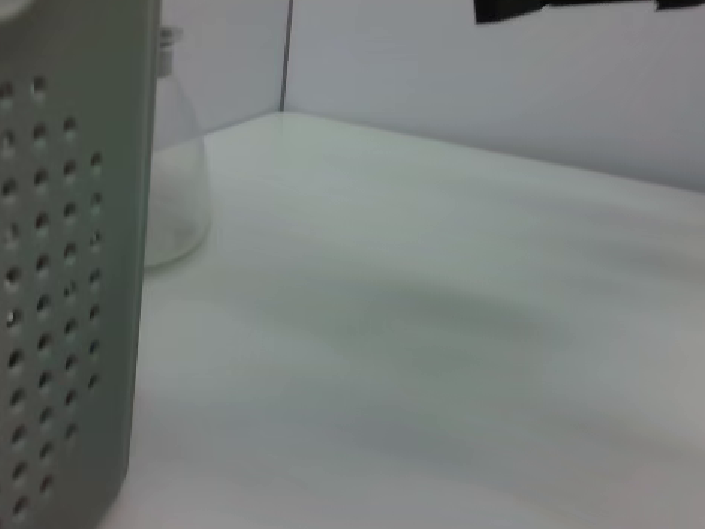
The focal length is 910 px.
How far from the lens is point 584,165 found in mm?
786

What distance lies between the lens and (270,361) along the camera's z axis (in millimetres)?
392

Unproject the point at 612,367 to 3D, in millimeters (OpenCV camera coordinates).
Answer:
(120, 48, 428)

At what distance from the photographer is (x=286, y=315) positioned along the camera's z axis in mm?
438

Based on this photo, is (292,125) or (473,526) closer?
(473,526)

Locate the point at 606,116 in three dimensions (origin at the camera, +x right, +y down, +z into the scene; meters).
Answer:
(0.208, -0.121, 0.769)

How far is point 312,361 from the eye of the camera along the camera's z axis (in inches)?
15.61

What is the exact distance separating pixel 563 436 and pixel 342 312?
0.428 ft

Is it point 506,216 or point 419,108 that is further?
point 419,108

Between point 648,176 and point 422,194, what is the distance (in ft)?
0.752

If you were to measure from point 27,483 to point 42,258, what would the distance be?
5.8 centimetres

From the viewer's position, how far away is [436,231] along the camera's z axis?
0.580 meters

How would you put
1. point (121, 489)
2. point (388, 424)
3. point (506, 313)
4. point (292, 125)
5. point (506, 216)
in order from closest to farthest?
point (121, 489) < point (388, 424) < point (506, 313) < point (506, 216) < point (292, 125)

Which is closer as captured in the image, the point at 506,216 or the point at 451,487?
the point at 451,487

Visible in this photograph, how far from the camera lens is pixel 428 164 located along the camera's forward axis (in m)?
0.731

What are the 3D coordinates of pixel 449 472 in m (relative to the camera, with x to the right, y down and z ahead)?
(0.035, 0.076, 0.331)

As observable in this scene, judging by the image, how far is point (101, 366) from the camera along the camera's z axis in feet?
0.792

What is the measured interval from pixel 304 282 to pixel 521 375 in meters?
0.127

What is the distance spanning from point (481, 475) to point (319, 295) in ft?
0.524

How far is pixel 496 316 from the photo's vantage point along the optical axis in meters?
0.465

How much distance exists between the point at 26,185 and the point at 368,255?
341 mm

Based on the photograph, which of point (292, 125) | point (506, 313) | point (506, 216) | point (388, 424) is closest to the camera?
point (388, 424)

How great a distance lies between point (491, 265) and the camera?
534 mm
